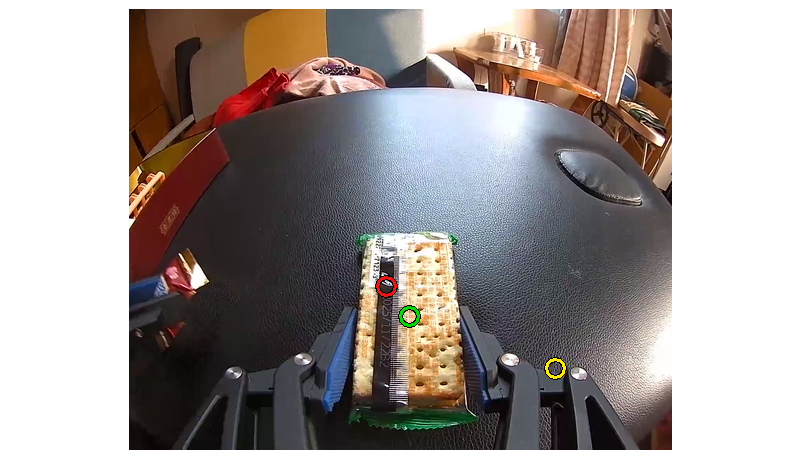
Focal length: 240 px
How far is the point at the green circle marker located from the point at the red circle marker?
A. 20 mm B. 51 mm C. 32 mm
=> A
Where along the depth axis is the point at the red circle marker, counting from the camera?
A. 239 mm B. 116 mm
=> B
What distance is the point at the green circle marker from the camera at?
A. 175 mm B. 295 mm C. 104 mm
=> C
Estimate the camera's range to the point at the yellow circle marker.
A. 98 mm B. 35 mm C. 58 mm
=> A
